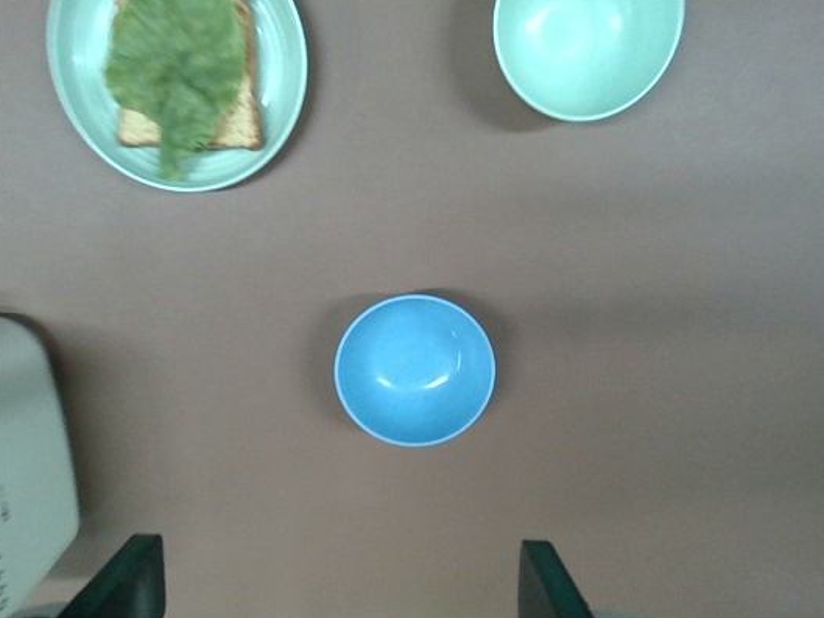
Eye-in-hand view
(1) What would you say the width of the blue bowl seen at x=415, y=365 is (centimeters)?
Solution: 13.8cm
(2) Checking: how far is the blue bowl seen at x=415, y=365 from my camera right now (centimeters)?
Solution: 55.7cm
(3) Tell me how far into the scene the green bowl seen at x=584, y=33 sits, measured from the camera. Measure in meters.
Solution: 0.469m
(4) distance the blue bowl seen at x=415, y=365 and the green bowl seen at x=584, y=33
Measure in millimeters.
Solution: 305mm
